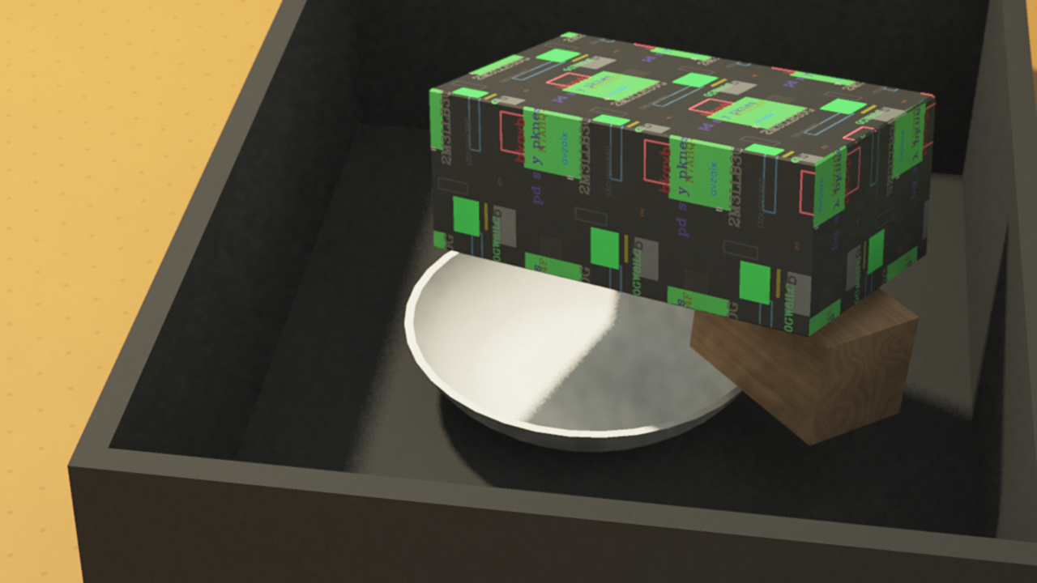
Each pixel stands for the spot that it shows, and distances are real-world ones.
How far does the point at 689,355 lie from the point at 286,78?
0.641ft

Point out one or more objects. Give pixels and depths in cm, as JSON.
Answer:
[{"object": "bowl", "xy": [560, 357], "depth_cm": 91.1}]

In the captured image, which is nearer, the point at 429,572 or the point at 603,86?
the point at 429,572

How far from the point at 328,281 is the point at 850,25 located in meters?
0.256

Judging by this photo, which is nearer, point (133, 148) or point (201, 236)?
point (201, 236)

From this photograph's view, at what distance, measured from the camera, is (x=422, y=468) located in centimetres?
86.0

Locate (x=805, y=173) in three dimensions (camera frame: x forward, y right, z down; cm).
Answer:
(74.6, 9.5, -3.9)

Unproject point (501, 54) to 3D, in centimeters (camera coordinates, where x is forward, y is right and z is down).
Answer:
(102.8, -0.8, -10.8)

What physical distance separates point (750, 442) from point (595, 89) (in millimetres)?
155

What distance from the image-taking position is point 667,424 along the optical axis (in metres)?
0.832

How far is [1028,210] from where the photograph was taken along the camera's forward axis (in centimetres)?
79.9

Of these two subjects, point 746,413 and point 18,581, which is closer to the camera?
point 18,581

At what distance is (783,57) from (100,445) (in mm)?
432

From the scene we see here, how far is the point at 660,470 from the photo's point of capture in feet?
2.825

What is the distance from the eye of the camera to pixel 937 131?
1.020 meters

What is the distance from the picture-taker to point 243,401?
0.868 m

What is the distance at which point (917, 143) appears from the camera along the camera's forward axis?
80.7 centimetres

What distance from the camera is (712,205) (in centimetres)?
77.1
